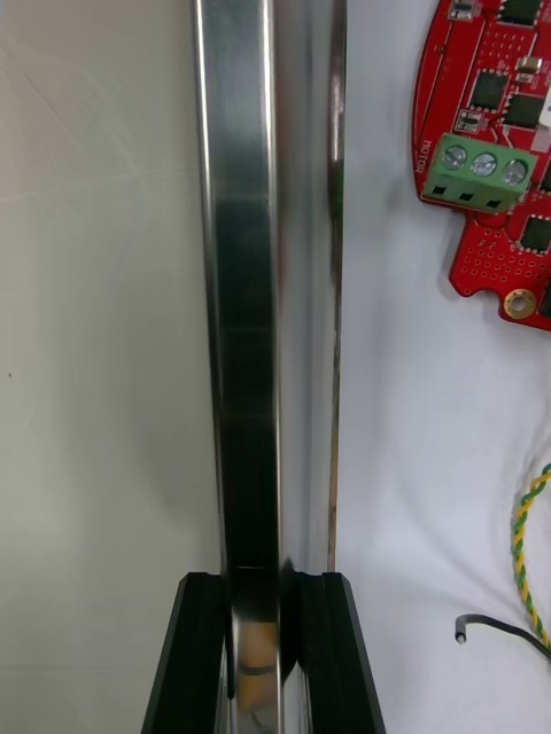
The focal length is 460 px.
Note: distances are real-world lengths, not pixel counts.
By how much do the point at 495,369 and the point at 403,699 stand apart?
3.89 inches

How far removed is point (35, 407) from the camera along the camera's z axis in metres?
0.108

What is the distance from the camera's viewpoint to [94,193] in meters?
0.093

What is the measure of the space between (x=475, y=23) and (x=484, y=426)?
78 millimetres

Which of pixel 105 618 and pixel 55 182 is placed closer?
pixel 55 182

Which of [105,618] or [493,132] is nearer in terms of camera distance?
[493,132]

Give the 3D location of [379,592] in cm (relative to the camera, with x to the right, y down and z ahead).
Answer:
(2.9, 5.8, 11.6)

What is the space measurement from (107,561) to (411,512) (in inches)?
3.17

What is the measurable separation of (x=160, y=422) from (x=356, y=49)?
86 millimetres

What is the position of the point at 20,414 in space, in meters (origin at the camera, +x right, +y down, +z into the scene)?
(-0.059, 0.012, 0.109)

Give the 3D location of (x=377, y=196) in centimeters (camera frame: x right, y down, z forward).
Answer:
(2.2, -3.3, 8.8)

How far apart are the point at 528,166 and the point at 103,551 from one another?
0.416 feet

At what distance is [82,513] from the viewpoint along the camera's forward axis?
0.117 metres

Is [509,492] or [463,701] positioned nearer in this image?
[509,492]

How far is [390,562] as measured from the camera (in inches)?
4.45

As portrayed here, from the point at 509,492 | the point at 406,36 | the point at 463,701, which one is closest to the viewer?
the point at 406,36

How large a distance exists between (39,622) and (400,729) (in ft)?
0.358

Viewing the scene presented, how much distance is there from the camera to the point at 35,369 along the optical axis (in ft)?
0.345

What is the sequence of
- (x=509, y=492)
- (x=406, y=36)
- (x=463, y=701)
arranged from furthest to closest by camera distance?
(x=463, y=701) → (x=509, y=492) → (x=406, y=36)

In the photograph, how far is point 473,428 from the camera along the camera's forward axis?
10.2cm

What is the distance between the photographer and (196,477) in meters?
0.111

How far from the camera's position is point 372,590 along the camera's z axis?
116mm

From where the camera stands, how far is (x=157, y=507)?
0.377 feet
